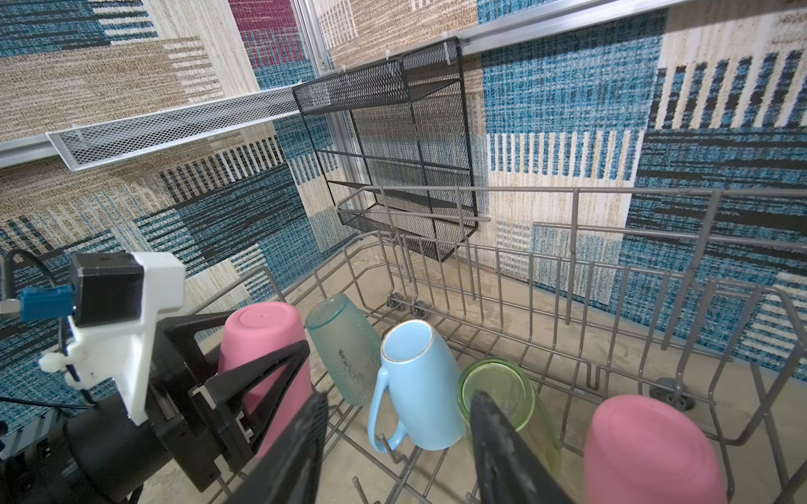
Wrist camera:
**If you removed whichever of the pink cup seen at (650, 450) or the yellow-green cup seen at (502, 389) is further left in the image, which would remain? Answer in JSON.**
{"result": "the pink cup"}

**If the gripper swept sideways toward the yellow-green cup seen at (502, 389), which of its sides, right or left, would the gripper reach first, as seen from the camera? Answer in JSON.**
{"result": "left"}

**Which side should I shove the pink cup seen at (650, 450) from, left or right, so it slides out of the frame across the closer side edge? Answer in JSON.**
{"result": "left"}

